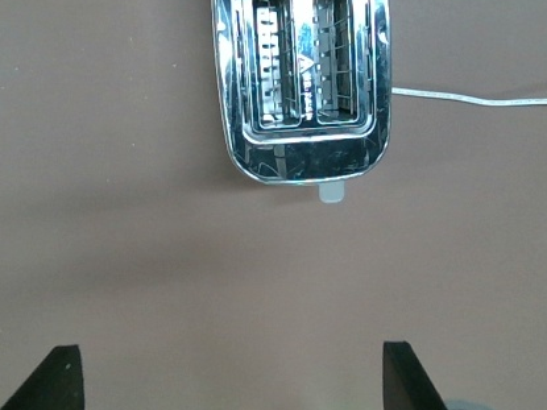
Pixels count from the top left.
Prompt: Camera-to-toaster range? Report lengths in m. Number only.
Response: 0.445

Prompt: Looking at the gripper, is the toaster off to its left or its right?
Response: right

